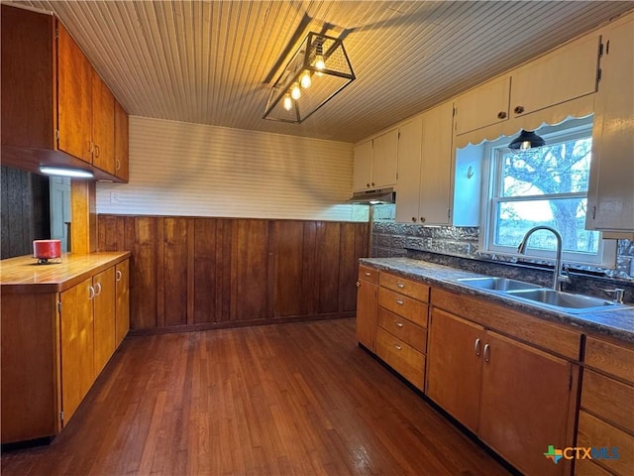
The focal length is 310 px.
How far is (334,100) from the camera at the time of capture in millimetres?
2824

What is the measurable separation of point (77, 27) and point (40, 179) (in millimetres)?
2281

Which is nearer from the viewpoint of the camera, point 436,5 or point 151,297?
point 436,5

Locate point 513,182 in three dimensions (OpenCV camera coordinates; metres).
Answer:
(1.59, -0.45, 2.55)

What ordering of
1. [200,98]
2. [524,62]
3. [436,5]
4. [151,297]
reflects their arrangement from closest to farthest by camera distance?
[436,5], [524,62], [200,98], [151,297]

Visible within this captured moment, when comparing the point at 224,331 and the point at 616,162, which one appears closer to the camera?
the point at 616,162

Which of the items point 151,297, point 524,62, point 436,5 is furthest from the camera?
point 151,297

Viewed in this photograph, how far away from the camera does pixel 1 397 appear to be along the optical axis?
5.56ft

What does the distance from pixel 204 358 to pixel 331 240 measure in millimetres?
2092

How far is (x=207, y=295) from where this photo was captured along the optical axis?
12.2 ft

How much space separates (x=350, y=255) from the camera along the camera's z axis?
4.33m

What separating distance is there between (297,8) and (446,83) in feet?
4.37

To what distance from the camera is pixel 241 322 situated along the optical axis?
3852 millimetres

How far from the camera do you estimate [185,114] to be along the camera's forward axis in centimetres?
334

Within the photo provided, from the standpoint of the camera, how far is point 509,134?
2.10 meters

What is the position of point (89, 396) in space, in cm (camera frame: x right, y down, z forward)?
(-166, 115, 229)

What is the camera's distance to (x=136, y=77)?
246cm

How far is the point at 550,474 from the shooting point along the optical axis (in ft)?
4.78

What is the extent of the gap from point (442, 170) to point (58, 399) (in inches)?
121

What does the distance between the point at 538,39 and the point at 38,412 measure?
3500 mm

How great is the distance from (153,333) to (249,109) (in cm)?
263

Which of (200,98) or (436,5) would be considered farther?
(200,98)

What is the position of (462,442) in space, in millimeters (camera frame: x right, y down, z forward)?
(881, 1242, 1912)
